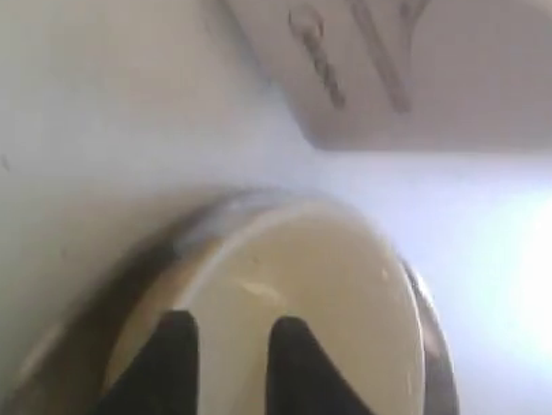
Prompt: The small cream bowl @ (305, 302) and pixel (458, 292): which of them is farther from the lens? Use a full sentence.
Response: Between the small cream bowl @ (305, 302) and pixel (458, 292), the greater distance from the camera belongs to pixel (458, 292).

